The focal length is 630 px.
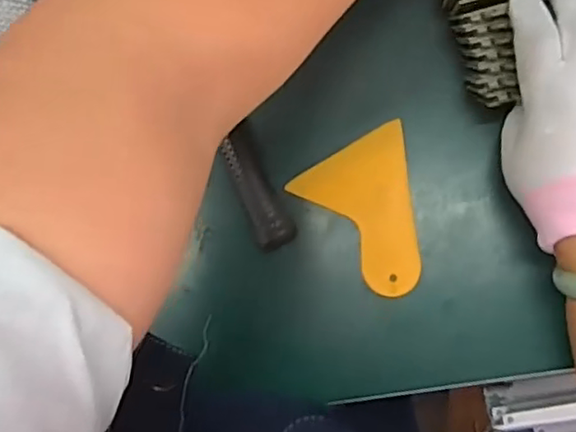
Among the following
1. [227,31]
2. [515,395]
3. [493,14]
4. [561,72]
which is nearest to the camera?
[227,31]

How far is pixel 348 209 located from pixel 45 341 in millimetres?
260

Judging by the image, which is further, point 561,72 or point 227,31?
point 561,72

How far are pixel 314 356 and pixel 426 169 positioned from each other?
141 millimetres

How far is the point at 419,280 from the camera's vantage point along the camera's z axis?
0.402 metres

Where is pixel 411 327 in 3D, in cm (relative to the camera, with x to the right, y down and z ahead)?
(7.9, 7.1, 40.0)

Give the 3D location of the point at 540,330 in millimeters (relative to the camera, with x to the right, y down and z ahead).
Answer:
(155, 70, 382)

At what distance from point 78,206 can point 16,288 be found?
0.126 feet

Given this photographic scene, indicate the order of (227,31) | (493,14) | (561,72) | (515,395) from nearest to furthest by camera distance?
(227,31), (561,72), (493,14), (515,395)

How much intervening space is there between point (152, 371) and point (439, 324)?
7.44 inches

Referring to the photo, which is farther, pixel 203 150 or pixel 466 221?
pixel 466 221

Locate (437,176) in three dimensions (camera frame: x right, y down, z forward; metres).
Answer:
(0.098, -0.026, 0.410)

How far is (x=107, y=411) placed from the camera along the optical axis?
0.675ft

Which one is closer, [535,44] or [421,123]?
[535,44]

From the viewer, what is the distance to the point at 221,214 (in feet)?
1.407

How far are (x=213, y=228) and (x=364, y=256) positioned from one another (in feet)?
0.339

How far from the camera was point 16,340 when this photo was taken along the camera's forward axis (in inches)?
6.65

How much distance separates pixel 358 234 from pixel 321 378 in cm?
9.4

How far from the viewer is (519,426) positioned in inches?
20.38

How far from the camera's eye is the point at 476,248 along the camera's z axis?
398mm

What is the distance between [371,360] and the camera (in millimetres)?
400

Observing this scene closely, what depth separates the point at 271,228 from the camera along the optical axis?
406 mm

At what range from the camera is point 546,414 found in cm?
51.6
